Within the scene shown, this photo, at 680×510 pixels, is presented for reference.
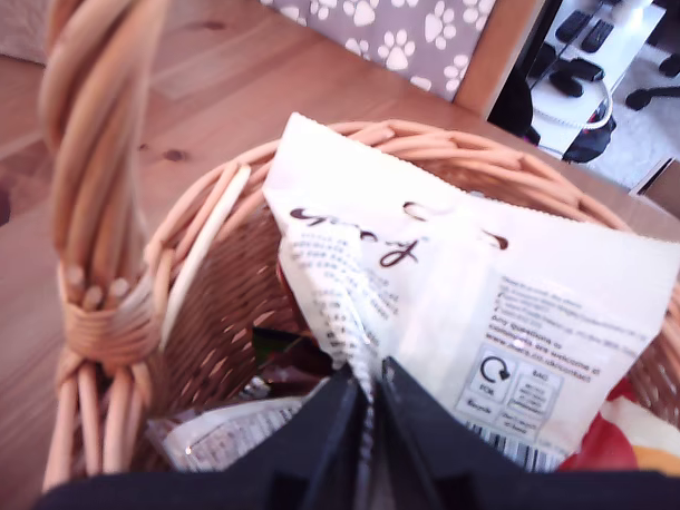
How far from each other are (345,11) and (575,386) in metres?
0.40

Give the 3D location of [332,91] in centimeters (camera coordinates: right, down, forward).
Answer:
(-0.6, -13.1, 40.9)

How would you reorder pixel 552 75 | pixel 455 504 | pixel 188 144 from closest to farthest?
1. pixel 455 504
2. pixel 188 144
3. pixel 552 75

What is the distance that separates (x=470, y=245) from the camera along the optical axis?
14.2 cm

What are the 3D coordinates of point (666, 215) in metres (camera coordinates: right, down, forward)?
(0.239, -0.029, 0.366)

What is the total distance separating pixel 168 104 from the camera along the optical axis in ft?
1.22

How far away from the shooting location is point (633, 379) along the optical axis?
0.534ft

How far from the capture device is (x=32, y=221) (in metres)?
0.29

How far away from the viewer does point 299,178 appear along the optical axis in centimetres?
15.9

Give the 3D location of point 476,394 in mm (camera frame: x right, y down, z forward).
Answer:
(35, 36, 130)

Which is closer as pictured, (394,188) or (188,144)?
(394,188)

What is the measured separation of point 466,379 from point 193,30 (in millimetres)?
409

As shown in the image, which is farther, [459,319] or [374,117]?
[374,117]

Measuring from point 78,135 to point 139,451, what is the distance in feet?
0.25

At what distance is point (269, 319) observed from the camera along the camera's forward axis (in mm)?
221

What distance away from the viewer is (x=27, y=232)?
0.932 ft

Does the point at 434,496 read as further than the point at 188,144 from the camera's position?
No

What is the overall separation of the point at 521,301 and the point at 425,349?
0.098 ft

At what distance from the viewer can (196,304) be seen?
155 mm

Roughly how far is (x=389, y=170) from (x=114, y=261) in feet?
0.29

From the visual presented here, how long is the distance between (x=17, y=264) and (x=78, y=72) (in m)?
0.24

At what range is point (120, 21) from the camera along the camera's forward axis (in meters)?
0.07

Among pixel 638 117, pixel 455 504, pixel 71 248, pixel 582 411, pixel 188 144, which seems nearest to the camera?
pixel 455 504
